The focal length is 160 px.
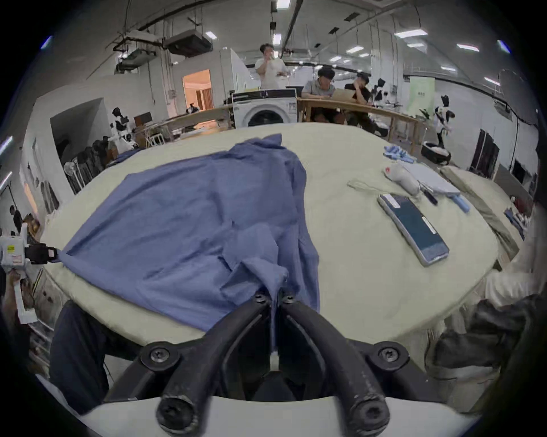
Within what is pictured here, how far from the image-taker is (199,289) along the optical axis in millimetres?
154

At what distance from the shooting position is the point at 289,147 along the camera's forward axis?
51.4 centimetres

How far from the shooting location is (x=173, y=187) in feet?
1.078

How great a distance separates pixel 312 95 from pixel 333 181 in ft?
7.016

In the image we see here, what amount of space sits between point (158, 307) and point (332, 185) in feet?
1.149

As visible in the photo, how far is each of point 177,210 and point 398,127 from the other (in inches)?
233.92

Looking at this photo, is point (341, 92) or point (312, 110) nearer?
point (341, 92)

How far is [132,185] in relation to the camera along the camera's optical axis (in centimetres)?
37.8

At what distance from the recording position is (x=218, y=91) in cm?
448.9

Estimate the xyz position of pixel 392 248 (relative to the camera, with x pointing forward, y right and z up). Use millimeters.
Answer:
(183, 164, -42)

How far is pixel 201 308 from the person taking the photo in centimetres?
14.5

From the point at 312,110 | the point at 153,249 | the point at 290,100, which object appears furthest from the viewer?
the point at 312,110

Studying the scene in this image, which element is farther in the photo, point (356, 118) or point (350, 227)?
point (356, 118)

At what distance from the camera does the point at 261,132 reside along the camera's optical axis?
30.12 inches

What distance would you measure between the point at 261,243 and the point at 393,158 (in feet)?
1.926

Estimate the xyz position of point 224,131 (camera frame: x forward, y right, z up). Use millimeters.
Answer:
(917, -314, 560)

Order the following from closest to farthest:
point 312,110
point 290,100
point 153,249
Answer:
1. point 153,249
2. point 290,100
3. point 312,110

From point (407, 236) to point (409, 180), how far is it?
0.642 feet

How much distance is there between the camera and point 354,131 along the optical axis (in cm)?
78.8

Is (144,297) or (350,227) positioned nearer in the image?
(144,297)

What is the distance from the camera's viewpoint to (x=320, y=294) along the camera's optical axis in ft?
0.495

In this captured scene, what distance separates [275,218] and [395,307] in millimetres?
193

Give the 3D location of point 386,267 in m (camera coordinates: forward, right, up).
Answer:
(0.164, 0.140, -0.060)
